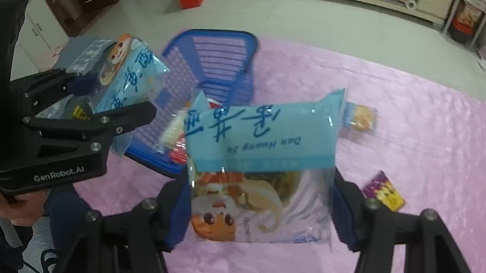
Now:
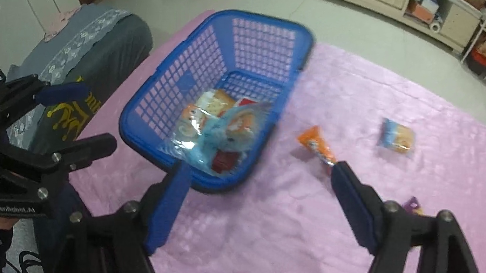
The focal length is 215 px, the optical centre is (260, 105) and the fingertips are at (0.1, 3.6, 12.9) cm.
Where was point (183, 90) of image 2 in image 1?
[162, 104]
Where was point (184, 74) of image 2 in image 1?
[161, 90]
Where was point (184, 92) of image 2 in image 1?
[163, 106]
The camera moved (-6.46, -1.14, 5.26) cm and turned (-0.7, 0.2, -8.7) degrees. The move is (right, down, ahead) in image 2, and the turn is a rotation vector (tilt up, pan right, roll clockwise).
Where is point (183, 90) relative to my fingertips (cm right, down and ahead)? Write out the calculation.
Match in image 1: (162, 104)
Lens distortion: too large to triangulate
Estimated depth ≈ 33.4 cm
Right of the camera ≈ -12.6 cm
Down from the camera ≈ -2.4 cm
From the fingertips = (right, down, depth) − fingertips = (-12.6, -2.4, 33.4) − (0.1, 3.6, 12.9) = (-12.7, -6.0, 20.5) cm
If I closed now, would that point be between the fingertips? no
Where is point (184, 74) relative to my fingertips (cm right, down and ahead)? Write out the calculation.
Match in image 1: (161, 90)
Lens distortion: too large to triangulate
Estimated depth ≈ 32.5 cm
Right of the camera ≈ -12.1 cm
Down from the camera ≈ -5.0 cm
From the fingertips = (right, down, depth) − fingertips = (-12.1, -5.0, 32.5) − (0.1, 3.6, 12.9) = (-12.2, -8.6, 19.6) cm
If I closed now, would that point be between the fingertips? no
